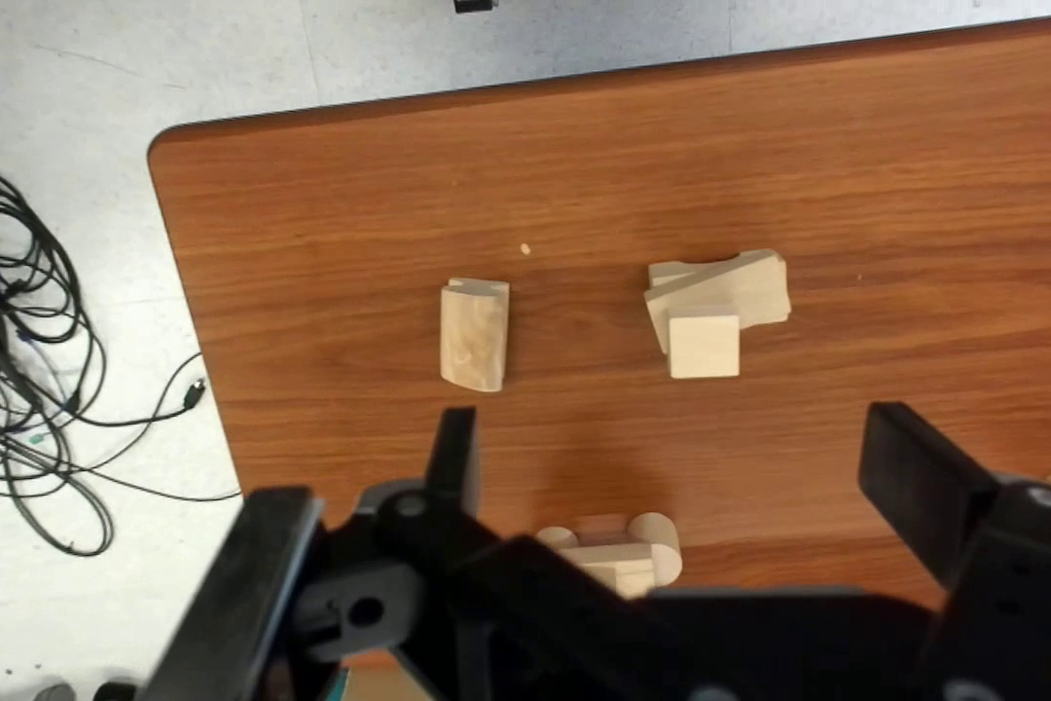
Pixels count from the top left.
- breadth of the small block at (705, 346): 1.3 in
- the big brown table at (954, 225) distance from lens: 14.2 in
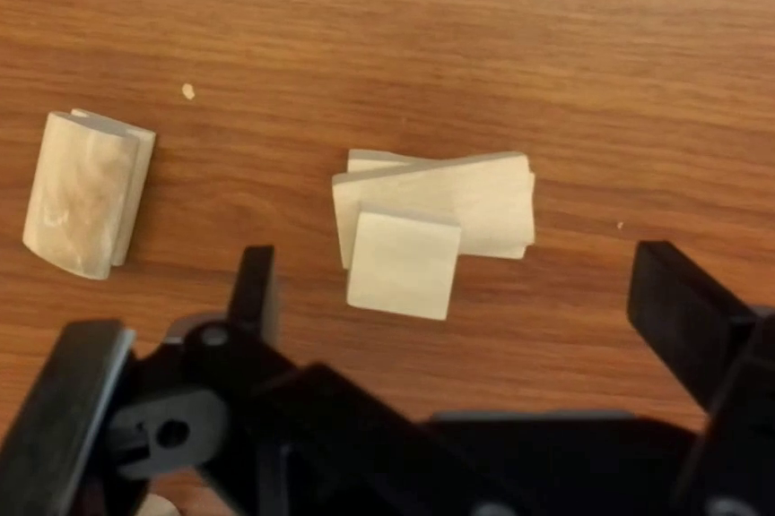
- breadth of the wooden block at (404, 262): 1.3 in
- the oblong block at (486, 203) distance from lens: 8.7 in
